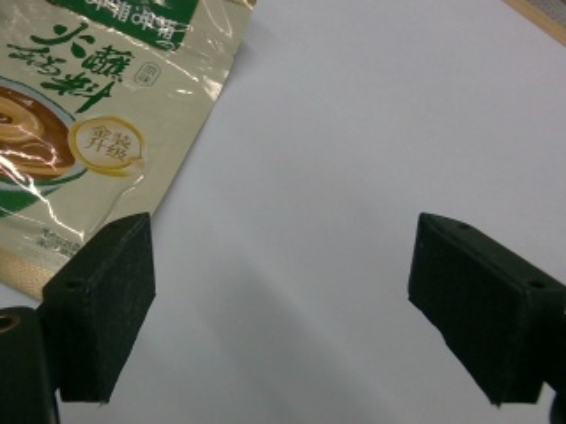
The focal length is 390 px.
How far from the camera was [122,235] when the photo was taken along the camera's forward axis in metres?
0.079

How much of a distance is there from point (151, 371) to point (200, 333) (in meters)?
0.020

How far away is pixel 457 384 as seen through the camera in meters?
0.152

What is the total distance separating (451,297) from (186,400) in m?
0.085

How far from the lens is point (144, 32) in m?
0.184

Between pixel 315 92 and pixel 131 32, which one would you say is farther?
pixel 315 92

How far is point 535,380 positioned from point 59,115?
0.528 ft

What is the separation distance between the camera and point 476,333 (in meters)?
0.081

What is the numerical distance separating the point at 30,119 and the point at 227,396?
0.394ft

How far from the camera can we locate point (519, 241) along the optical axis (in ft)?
0.654

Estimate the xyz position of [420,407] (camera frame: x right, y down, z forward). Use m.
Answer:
(0.049, 0.071, 0.143)

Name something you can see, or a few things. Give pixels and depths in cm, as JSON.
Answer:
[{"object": "pouch", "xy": [27, 124], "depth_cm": 13.1}]

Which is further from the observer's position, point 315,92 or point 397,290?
point 315,92

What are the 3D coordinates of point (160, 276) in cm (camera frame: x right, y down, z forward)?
(-4.5, 2.3, 13.6)

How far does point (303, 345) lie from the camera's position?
140 millimetres

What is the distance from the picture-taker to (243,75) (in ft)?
0.657

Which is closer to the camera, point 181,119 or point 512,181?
point 181,119

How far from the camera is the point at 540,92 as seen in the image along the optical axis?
0.909ft
